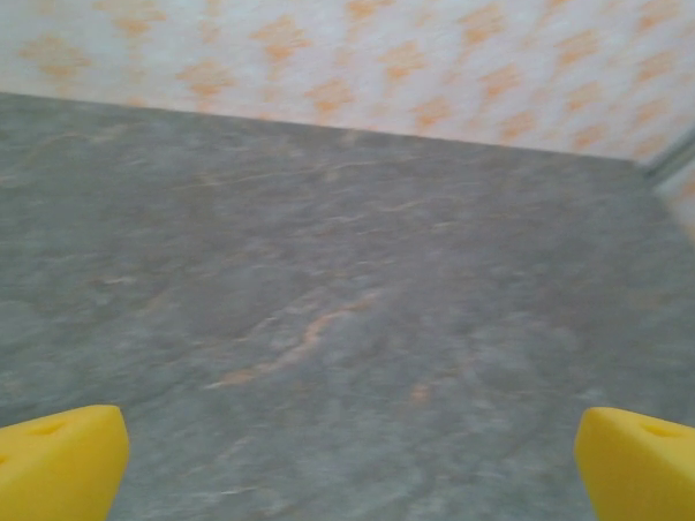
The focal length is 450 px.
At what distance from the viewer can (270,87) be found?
0.515 meters

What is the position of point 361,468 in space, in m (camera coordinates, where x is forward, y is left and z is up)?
(0.363, -0.011, -0.167)

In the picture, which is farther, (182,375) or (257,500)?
(182,375)

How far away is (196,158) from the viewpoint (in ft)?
1.559

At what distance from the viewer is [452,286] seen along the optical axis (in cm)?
49.6

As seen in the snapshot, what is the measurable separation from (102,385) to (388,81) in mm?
438

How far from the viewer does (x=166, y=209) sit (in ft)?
1.415

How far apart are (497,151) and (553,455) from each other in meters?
0.420

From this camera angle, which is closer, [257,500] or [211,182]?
[257,500]

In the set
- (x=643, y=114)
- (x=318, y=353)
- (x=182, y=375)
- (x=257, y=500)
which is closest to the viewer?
(x=257, y=500)

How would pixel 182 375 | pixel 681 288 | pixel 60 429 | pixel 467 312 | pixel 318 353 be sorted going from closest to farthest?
pixel 60 429 → pixel 182 375 → pixel 318 353 → pixel 467 312 → pixel 681 288

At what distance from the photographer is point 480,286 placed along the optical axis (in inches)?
20.07

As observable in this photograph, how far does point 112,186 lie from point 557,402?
0.487 meters

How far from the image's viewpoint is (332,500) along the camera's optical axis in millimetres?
342

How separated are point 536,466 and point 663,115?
0.595 meters

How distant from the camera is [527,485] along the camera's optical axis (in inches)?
15.77

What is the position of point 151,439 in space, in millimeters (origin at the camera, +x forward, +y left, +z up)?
(325, 142, -130)

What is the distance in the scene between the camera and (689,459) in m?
0.069

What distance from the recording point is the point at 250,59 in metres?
0.481

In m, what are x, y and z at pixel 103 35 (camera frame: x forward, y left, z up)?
(0.429, 0.234, 0.216)

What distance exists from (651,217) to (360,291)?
54.0 centimetres

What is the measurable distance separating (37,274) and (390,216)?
0.345m

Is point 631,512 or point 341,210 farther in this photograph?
point 341,210
